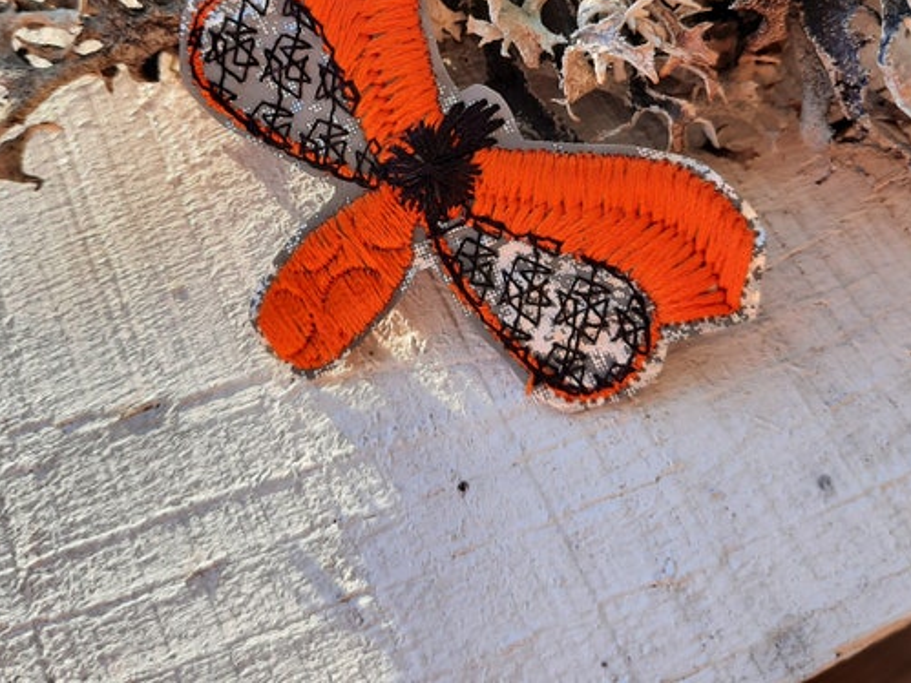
**open gripper how much for the fuzzy black thread tuft at x=442, y=159?**
0.9 cm.

**From the image, estimate how long the fuzzy black thread tuft at x=442, y=159 really is.**
1.5 cm.

**Please report the distance between the lens and the fuzzy black thread tuft at x=442, y=159.**
21.2 cm.

